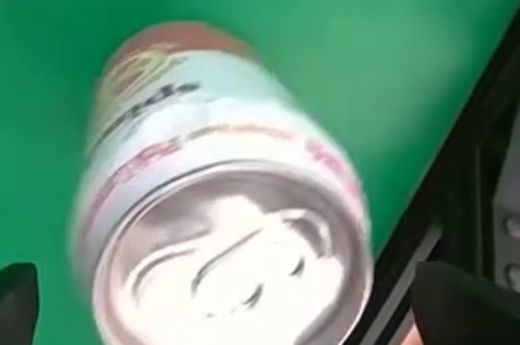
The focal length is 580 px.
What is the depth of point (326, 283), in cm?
12.3
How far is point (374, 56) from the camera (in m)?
0.225
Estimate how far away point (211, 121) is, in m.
0.118
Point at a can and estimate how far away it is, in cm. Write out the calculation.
Pixel: (225, 260)
Edge pixels: (73, 257), (347, 160)
Span in pixels = √((347 − 73)² + (257 − 160)²) = 291 px
Physical span ≈ 6.1 cm
Distance = focal length × physical span ÷ span in pixels = 580 × 6.1 ÷ 291 = 12.2 cm
